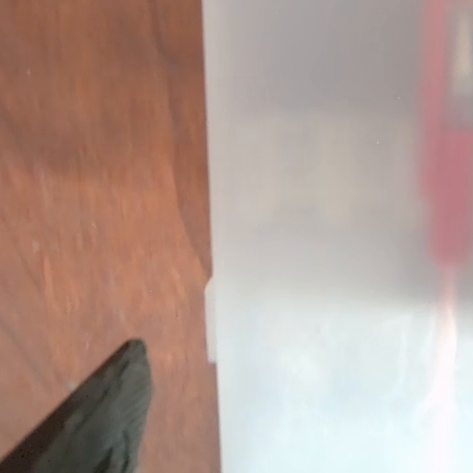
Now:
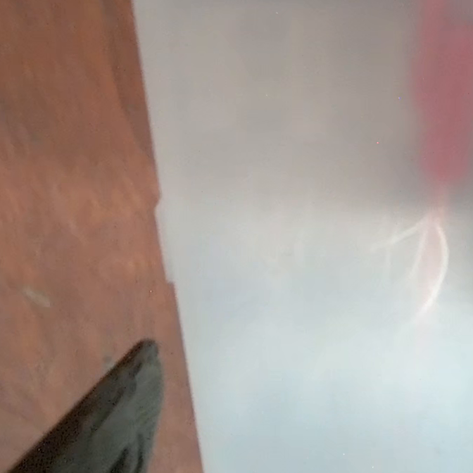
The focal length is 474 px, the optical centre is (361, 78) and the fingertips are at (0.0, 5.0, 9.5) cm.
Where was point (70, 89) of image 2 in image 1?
[137, 190]
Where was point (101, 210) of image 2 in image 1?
[149, 301]
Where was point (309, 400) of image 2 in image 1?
out of view
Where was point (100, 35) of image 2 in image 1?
[167, 144]
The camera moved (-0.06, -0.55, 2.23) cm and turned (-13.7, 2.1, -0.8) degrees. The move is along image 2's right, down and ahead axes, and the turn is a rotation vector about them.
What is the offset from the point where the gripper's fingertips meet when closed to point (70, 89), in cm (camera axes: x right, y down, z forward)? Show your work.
Same point in image 1: (137, 190)
Lens distortion: small
Without the rotation = (137, 190) rotated by (13.7, -2.1, 0.8) degrees = (121, 72)
Disparity in x = 121 − 70 = 51 px
Pixels from centre = 121 − 361 = -240 px
Depth = (focal length × move right − pixels from centre × move ahead) ÷ disparity = (474 × (-0.06) − (-240) × 2.23) ÷ 51 = (-28.44 − (-535.2)) ÷ 51 = 506.76 ÷ 51 = 9.9 cm
Right of the camera = (x − centre x) × depth ÷ focal length = (70 − 361) × 9.9 ÷ 474 = -6.1 cm
Down from the camera = (y − centre y) × depth ÷ focal length = (89 − 78) × 9.9 ÷ 474 = 0.2 cm
Offset = (right, down, depth) − fingertips = (-6.1, 0.2, 9.9) − (0.0, 5.0, 9.5) = (-6.1, -4.8, 0.4) cm
Between the fingers? no
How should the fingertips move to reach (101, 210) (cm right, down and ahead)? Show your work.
Same point in image 1: (149, 301)
Lens distortion: small
Without the rotation = (149, 301) rotated by (13.7, -2.1, 0.8) degrees = (143, 174)
Disparity in x = 143 − 101 = 42 px
Pixels from centre = 143 − 361 = -218 px
Depth = (focal length × move right − pixels from centre × move ahead) ÷ disparity = (474 × (-0.06) − (-218) × 2.23) ÷ 42 = (-28.44 − (-486.14)) ÷ 42 = 457.7 ÷ 42 = 10.9 cm
Right of the camera = (x − centre x) × depth ÷ focal length = (101 − 361) × 10.9 ÷ 474 = -6.0 cm
Down from the camera = (y − centre y) × depth ÷ focal length = (210 − 78) × 10.9 ÷ 474 = 3.0 cm
Offset = (right, down, depth) − fingertips = (-6.0, 3.0, 10.9) − (0.0, 5.0, 9.5) = (-6.0, -2.0, 1.4) cm
Between the fingers? no
